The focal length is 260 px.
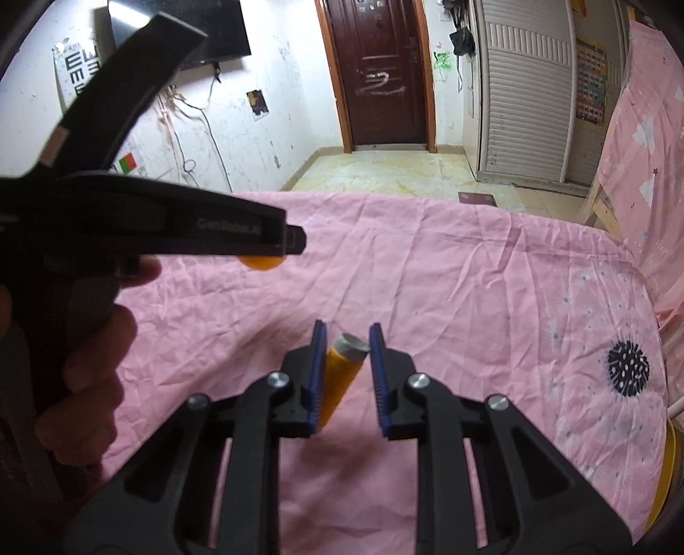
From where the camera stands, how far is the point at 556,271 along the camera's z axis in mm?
172

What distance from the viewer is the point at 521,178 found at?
1.587 m

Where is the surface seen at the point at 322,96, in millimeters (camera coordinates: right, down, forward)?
(-227, -1630, 2082)

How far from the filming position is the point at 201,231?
67 millimetres

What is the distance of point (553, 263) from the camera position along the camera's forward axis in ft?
0.584

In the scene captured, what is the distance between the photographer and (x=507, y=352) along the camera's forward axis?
0.461 feet

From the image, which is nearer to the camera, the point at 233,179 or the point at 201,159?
the point at 201,159

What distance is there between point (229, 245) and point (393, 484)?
0.442 ft

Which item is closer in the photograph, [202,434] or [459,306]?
[202,434]

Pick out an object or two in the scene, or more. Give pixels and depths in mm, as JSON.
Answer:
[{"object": "orange tube", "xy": [340, 376], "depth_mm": 103}]

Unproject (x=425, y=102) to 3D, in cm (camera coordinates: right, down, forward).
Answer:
(71.8, -152.4, 196.9)

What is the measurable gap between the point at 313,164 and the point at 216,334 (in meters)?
2.425

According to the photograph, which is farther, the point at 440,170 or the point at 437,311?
the point at 440,170

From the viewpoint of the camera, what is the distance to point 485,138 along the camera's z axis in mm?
1486

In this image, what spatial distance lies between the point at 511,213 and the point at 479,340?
14.5cm

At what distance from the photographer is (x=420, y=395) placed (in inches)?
2.73

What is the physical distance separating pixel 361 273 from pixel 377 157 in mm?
2308

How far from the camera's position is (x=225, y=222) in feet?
0.242
